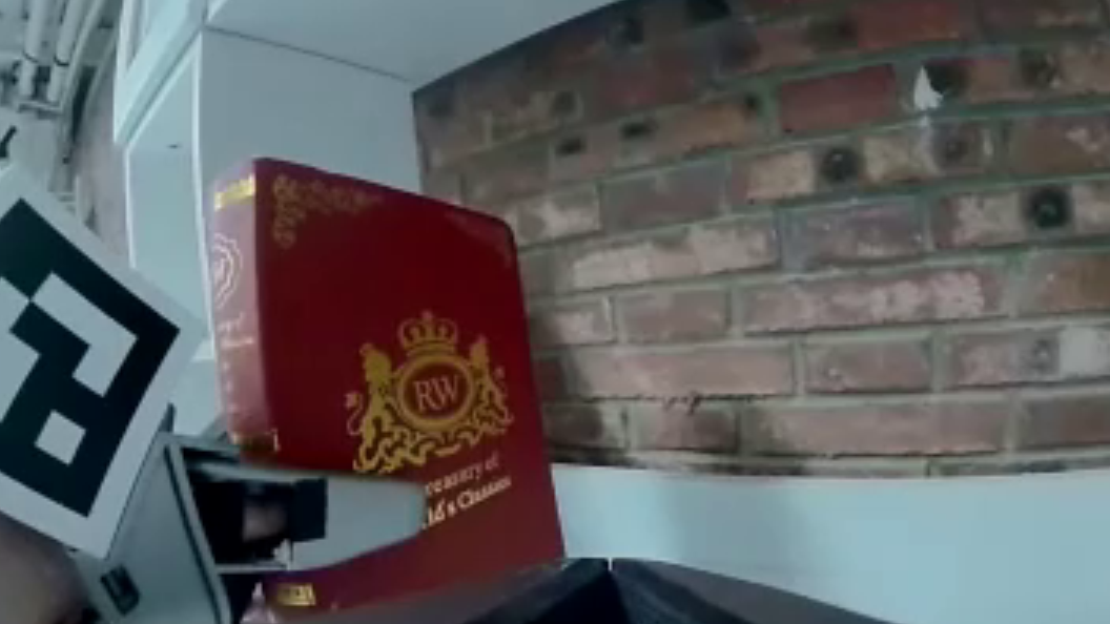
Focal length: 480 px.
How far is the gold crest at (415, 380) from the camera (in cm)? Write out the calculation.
True size ≈ 6.4 cm
Endpoints: (398, 328), (440, 454)
Size in pixels = √((440 - 398)² + (454 - 328)²) = 133 px
Distance from the camera = focal length × true size / size in pixels = 480 × 6.4 / 133 = 23.1 cm
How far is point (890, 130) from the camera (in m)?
0.351
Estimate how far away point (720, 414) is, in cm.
46.0
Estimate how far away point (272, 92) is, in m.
0.329
